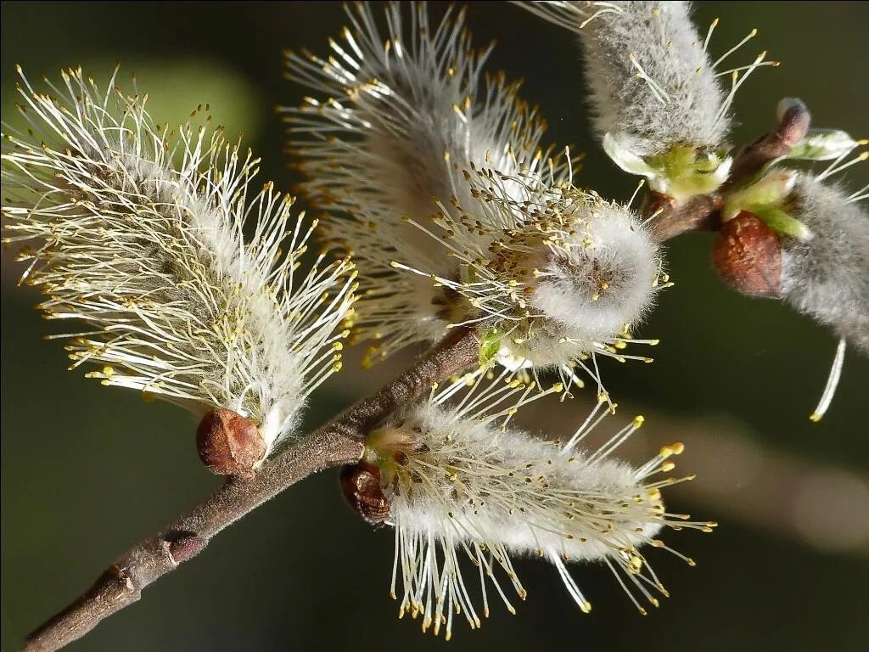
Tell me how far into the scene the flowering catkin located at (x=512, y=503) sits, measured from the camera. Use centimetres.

10.8 cm

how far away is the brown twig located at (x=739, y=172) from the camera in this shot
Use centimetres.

11.3 cm

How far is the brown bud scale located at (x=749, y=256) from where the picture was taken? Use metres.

0.108 m

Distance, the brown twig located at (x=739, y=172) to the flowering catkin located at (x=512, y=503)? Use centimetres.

3.7 cm

